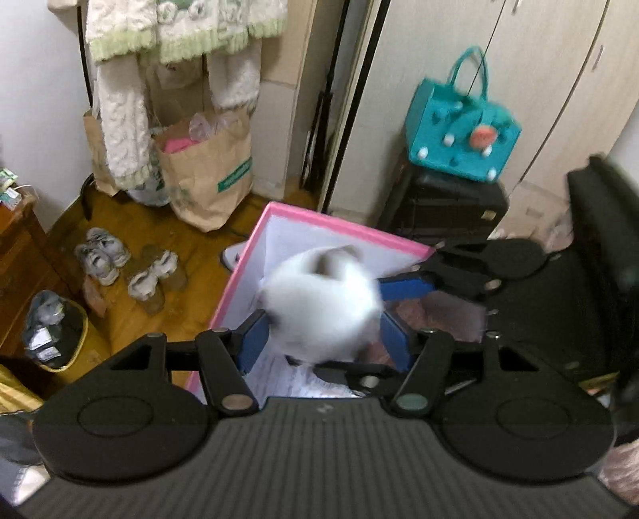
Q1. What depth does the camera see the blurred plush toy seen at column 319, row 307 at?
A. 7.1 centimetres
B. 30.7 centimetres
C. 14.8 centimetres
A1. C

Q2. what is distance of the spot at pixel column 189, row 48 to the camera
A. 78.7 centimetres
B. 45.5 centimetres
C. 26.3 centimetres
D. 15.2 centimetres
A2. B

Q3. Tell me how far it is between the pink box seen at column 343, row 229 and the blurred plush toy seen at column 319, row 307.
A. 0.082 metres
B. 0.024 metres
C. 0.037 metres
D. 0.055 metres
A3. A

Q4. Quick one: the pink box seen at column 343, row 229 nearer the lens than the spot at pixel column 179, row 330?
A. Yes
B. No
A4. A

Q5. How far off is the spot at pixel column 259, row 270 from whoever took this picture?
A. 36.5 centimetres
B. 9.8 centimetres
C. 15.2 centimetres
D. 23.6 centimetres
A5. D

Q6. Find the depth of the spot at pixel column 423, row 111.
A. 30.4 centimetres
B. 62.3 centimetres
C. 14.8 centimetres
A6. B

